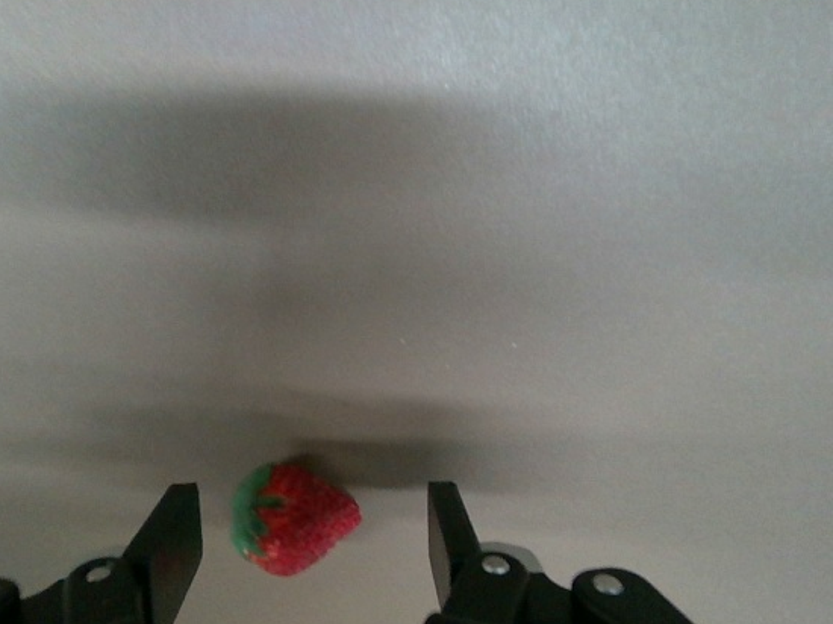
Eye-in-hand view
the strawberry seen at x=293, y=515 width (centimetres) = 3.1
